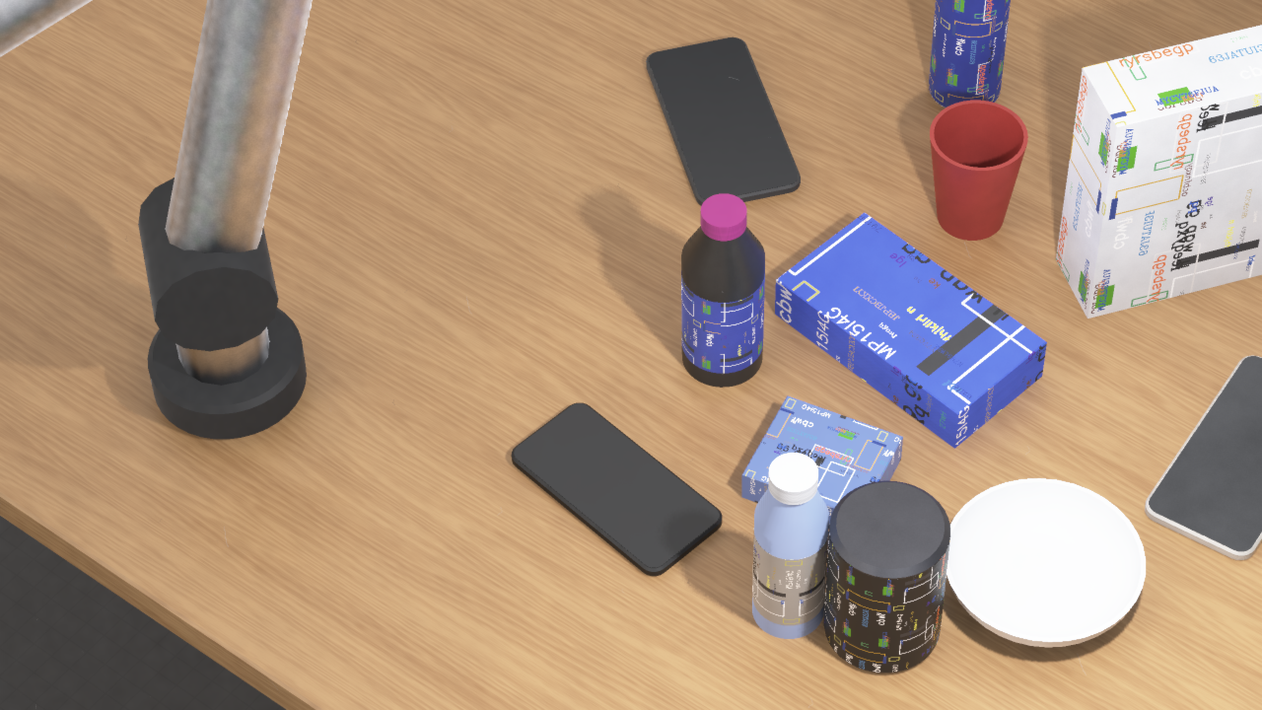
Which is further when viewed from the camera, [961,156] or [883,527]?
[961,156]

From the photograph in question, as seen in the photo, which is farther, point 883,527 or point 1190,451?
point 1190,451

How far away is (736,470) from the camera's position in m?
1.982

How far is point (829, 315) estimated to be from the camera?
201.9 cm

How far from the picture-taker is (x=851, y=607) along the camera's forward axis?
183.2 cm

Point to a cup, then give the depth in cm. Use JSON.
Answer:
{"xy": [975, 166], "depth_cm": 212.0}

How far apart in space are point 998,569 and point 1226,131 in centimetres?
32.5

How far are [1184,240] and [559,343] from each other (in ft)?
1.419

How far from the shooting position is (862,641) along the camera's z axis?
1851 millimetres

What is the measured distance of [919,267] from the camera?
2.045 meters

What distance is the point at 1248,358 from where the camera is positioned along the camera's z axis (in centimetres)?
202.6

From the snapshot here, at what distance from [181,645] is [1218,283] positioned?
1.315 meters

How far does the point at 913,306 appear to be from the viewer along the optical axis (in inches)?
79.63

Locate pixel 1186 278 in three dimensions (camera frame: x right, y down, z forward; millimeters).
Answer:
(384, -53, 2061)

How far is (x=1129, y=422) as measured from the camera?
6.570 ft

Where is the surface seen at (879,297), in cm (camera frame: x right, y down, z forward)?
(16.9, -3.9, 202.8)

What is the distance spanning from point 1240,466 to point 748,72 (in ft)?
1.605

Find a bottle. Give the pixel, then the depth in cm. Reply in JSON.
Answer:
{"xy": [790, 549], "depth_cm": 182.1}

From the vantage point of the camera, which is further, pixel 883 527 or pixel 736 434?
pixel 736 434
